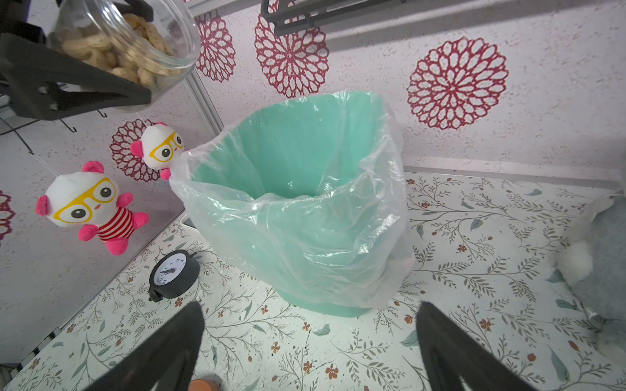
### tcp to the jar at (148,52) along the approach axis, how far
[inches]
About 5.5 in.

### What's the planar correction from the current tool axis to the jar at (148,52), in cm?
You'd move 13.1 cm to the left and 10.3 cm up.

